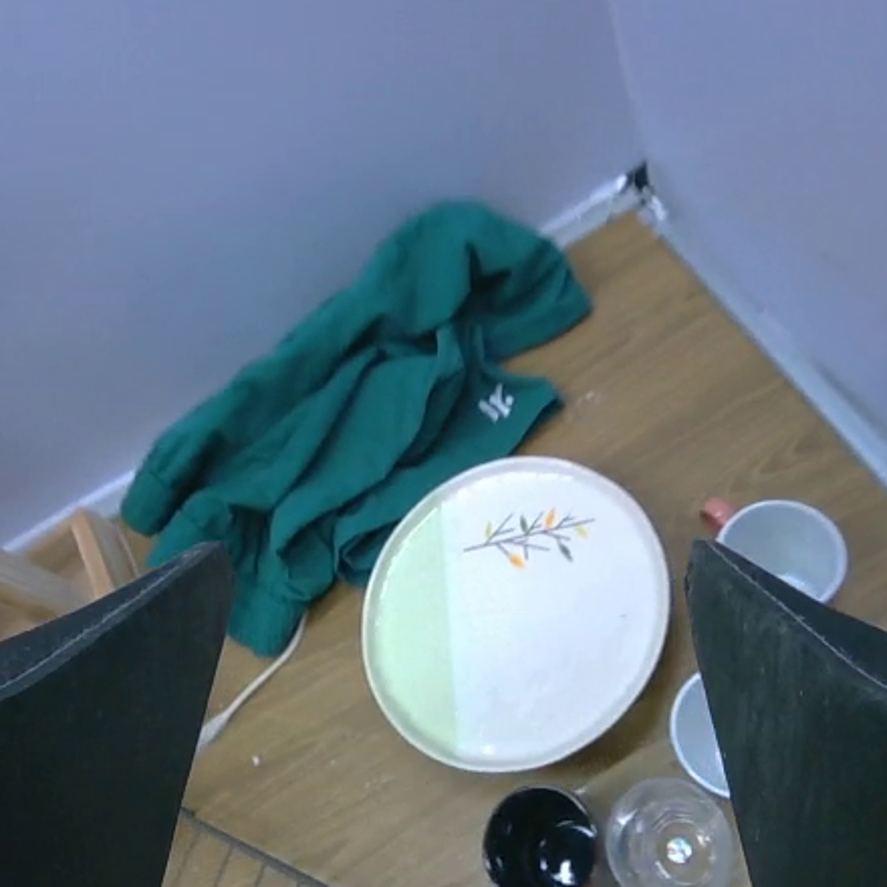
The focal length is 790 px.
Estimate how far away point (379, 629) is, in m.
0.541
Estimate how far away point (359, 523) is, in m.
0.598
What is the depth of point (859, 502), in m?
0.524
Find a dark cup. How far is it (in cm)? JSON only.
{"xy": [543, 835], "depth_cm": 43.5}
